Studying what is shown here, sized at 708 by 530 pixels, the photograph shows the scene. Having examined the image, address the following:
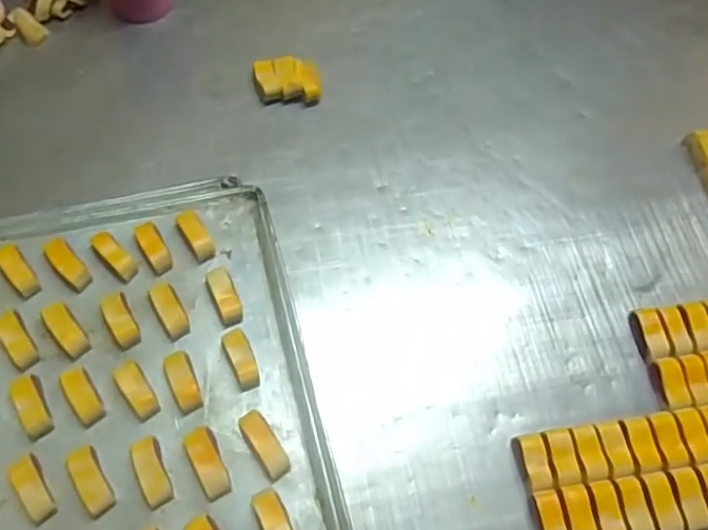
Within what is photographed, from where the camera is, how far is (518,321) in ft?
2.190

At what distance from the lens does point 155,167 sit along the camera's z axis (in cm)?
70.7

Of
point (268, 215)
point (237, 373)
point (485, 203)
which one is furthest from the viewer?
point (485, 203)

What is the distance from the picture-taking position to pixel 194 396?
21.98 inches

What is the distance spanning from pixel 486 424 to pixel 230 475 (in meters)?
0.251

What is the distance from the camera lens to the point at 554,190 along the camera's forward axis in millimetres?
745

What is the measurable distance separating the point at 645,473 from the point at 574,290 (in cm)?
19.5

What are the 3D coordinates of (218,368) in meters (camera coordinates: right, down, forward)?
(-0.130, 0.099, 0.585)

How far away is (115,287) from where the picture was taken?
609 mm

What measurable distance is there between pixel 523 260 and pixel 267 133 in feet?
1.079

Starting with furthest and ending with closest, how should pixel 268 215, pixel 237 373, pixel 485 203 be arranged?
pixel 485 203, pixel 268 215, pixel 237 373

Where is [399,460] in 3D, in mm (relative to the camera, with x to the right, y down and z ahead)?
(42, 187, 592)

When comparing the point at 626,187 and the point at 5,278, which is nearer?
the point at 5,278

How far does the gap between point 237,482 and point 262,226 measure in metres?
0.258

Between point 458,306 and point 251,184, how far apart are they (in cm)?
26.4

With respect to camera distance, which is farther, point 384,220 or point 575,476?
point 384,220

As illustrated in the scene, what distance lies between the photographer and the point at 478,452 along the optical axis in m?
0.601

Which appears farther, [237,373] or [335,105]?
[335,105]

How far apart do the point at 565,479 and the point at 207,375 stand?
34.5 centimetres

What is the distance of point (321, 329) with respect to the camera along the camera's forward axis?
64.6cm

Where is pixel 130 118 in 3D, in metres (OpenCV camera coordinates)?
(-0.264, -0.171, 0.725)

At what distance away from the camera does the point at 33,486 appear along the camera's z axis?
19.84 inches

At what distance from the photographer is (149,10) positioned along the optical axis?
779 millimetres
